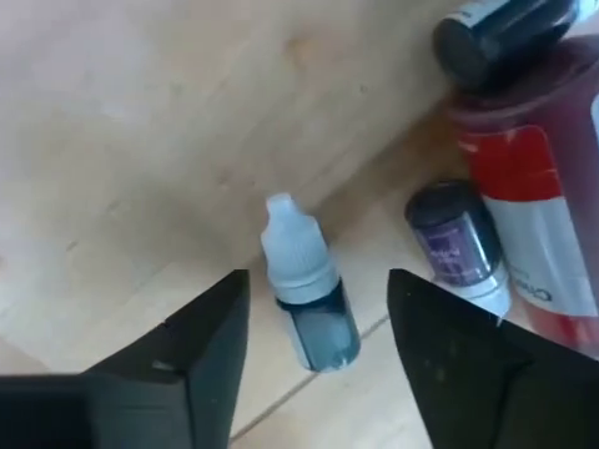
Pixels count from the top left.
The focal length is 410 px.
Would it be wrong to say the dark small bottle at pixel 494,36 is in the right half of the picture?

no

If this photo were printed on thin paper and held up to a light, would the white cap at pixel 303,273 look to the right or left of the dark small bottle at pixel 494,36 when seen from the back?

right

